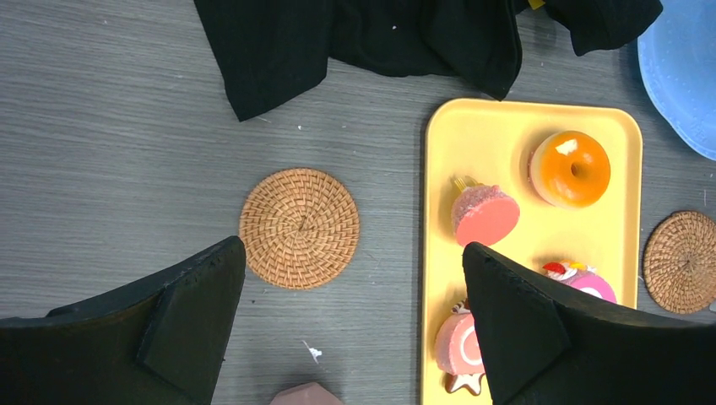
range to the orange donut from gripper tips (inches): 9.8
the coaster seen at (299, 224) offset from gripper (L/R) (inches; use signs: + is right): -1.8
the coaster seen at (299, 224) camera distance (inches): 11.6
